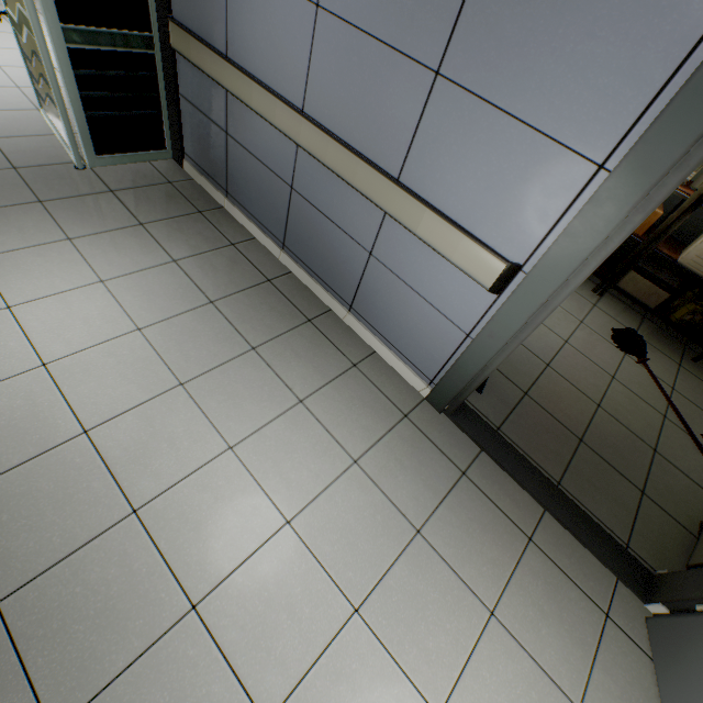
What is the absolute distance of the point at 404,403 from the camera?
2.42 m

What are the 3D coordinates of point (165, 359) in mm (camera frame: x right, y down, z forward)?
(-1136, 50, 2145)

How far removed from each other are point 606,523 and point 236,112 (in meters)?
3.82

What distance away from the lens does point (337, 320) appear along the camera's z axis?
275 cm

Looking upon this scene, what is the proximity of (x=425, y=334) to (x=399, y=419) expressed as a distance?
58 centimetres

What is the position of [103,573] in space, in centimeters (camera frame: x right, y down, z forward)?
(-103, 93, 147)

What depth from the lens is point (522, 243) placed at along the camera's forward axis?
1626 mm

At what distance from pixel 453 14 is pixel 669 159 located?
101 centimetres

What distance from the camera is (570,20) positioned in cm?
121

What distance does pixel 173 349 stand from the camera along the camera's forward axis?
220 centimetres

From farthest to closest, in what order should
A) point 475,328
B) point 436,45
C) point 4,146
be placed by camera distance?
point 4,146
point 475,328
point 436,45

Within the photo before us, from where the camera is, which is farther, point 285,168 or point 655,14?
point 285,168

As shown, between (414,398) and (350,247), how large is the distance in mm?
1131

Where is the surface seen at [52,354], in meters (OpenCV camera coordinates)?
(-1.68, 0.02, 1.98)

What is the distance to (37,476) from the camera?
1.61 meters

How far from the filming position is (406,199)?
1.87 meters

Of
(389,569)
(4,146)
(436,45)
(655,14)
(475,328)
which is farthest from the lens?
(4,146)

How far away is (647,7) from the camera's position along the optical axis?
3.55 ft

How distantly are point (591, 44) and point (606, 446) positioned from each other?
8.45 ft

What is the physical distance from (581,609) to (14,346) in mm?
3416

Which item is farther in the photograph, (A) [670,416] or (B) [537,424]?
(A) [670,416]

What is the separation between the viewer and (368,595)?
1.67 meters

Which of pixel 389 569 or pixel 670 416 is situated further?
pixel 670 416
